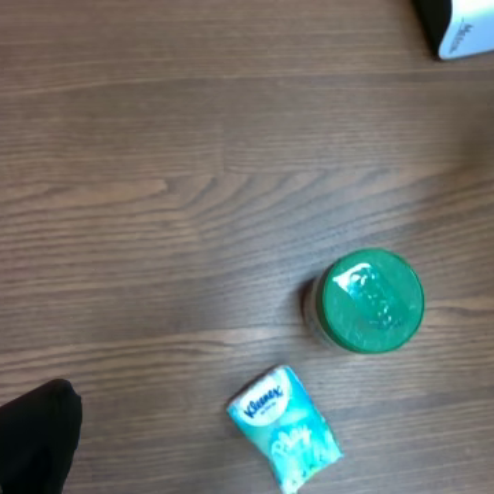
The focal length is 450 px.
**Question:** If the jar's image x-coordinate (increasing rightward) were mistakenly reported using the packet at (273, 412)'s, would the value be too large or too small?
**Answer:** too small

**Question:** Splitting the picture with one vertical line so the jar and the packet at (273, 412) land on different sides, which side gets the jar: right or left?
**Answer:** right

